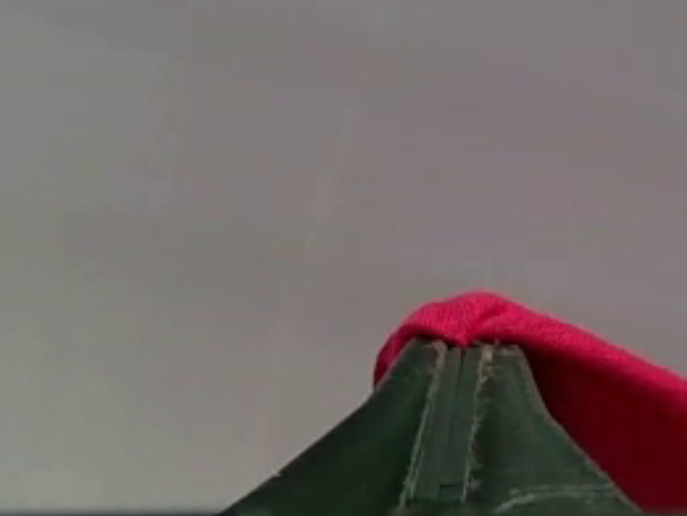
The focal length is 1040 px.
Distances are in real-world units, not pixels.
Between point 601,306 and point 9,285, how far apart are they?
18.71 inches

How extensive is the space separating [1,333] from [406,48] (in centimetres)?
38.5

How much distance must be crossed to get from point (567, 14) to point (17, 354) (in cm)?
50.3

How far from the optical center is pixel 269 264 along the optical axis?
83.8 centimetres

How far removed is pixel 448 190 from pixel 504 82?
0.318ft

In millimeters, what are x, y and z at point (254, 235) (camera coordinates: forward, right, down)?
(826, -67, -18)

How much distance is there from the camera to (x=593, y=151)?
2.653 ft

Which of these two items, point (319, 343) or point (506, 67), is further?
point (319, 343)

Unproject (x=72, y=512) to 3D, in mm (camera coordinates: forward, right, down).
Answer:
(931, -227, 216)

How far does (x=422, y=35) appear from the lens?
76.2cm

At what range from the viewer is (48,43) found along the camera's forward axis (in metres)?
0.754

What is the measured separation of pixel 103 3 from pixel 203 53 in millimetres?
74

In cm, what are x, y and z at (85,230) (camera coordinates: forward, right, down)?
(81.7, -19.1, -2.1)

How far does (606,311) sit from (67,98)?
0.463 metres

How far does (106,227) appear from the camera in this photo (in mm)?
817

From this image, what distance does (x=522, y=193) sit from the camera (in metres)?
0.822

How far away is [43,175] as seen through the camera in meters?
0.796

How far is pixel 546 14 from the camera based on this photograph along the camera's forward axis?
0.758 metres

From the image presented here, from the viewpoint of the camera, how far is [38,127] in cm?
78.0
